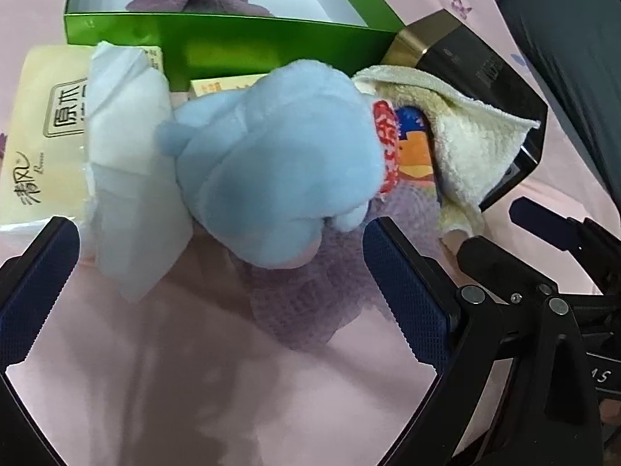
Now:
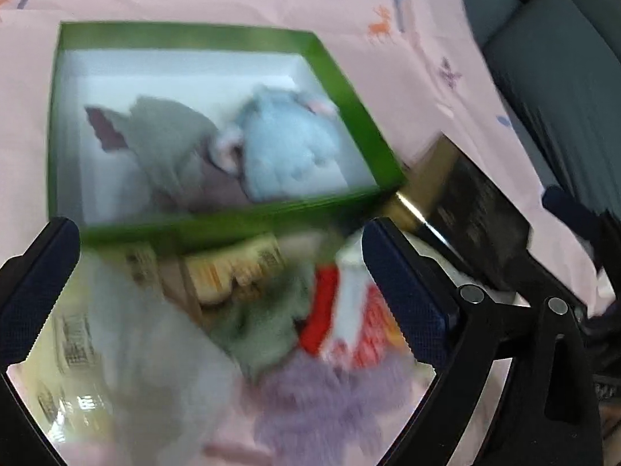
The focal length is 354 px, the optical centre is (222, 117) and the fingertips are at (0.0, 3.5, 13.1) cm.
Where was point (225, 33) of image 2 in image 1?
out of view
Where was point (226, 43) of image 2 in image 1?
out of view
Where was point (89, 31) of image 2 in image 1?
out of view
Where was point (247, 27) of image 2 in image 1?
out of view
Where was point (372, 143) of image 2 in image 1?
[377, 13]
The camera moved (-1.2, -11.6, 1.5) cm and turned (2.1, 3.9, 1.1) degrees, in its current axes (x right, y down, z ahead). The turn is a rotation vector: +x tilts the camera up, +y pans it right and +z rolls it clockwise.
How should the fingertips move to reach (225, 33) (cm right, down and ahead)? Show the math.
Match in image 1: out of view, so can't triangulate
Estimated depth ≈ 35.2 cm
Right of the camera ≈ 0.3 cm
Down from the camera ≈ -8.6 cm
From the fingertips = (right, down, depth) - fingertips = (0.3, -8.6, 35.2) - (0.0, 3.5, 13.1) = (0.3, -12.1, 22.1) cm
Between the fingers? no
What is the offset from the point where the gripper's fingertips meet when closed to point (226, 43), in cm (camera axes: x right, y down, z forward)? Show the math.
Match in image 1: out of view, so can't triangulate
Estimated depth ≈ 36.2 cm
Right of the camera ≈ 0.4 cm
Down from the camera ≈ -7.8 cm
From the fingertips = (right, down, depth) - fingertips = (0.4, -7.8, 36.2) - (0.0, 3.5, 13.1) = (0.4, -11.3, 23.1) cm
Between the fingers? no
